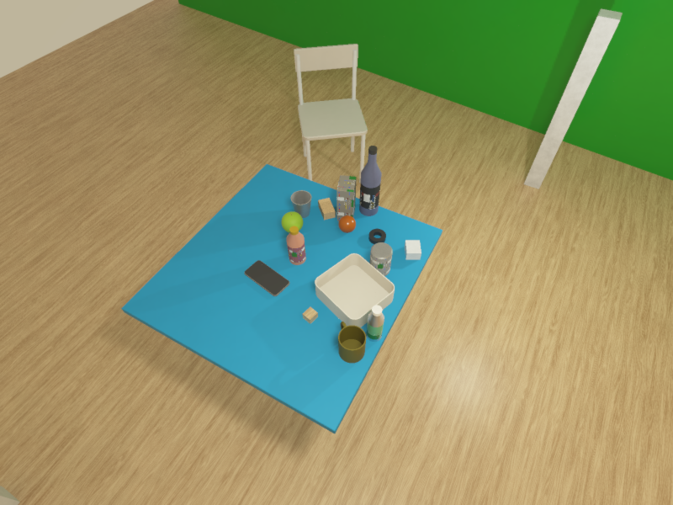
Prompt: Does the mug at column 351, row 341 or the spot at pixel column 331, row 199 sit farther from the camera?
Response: the spot at pixel column 331, row 199

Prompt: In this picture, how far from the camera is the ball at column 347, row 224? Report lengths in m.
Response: 1.6 m

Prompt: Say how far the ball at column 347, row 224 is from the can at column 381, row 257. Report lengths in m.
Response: 0.2 m

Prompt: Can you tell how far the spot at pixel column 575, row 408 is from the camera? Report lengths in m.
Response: 2.2 m

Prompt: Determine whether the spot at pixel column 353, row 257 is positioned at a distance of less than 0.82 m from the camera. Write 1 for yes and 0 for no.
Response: 0

